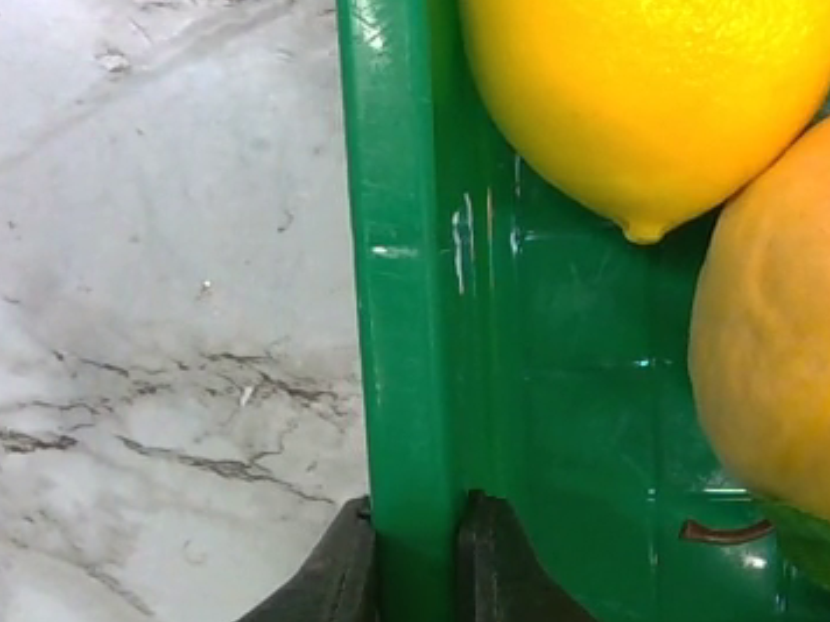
If this photo were rotated 180 degrees, would the lemon end up right of centre?
no
Placing a thin print of this photo face down on a lightbox and looking down through the paper, which side would the lemon appear on: left or right?
left
